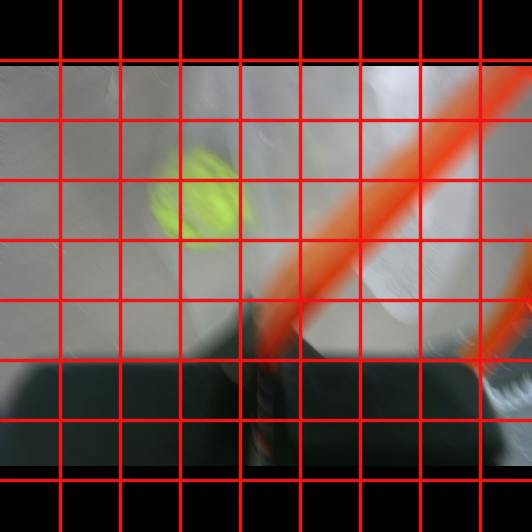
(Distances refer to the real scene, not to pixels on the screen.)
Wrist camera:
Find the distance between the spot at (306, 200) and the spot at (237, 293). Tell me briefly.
Looks like 121 millimetres.
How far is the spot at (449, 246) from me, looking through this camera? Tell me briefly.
It's roughly 327 millimetres from the lens.
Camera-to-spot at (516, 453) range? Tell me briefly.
It's roughly 452 millimetres from the lens.
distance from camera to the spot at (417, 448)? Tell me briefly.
Its depth is about 29 millimetres.
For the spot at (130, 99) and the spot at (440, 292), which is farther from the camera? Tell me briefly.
That would be the spot at (440, 292).
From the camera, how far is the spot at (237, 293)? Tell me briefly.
Close to 349 millimetres.
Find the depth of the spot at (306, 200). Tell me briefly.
Somewhere near 309 millimetres.
